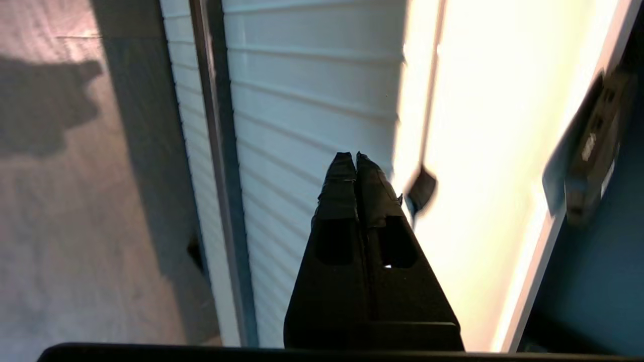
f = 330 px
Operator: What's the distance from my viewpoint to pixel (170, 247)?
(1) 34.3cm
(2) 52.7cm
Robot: (2) 52.7cm
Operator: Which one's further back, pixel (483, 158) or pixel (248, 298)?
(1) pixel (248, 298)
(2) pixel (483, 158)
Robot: (1) pixel (248, 298)
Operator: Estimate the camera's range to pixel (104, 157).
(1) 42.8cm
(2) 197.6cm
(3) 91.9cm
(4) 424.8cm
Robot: (1) 42.8cm
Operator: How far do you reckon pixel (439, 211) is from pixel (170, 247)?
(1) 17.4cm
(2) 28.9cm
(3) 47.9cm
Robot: (3) 47.9cm
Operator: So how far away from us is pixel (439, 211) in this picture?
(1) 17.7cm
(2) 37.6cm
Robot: (1) 17.7cm
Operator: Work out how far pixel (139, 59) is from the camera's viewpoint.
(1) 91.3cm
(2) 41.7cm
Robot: (2) 41.7cm
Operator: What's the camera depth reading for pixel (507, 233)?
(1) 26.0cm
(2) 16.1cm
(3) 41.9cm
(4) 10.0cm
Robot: (1) 26.0cm
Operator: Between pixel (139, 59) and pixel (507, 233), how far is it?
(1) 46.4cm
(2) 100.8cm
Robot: (1) 46.4cm
